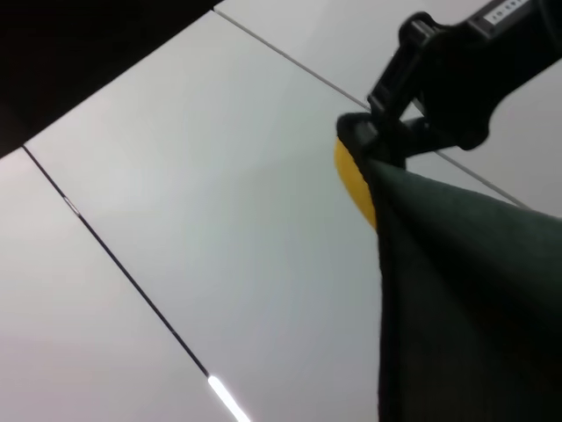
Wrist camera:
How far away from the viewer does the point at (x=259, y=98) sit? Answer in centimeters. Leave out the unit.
74.4

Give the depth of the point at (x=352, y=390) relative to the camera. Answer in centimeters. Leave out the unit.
52.5

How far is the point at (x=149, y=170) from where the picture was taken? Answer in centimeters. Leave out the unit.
70.1

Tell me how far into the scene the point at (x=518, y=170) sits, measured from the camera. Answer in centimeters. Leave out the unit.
62.8

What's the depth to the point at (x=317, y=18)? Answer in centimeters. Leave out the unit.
82.1

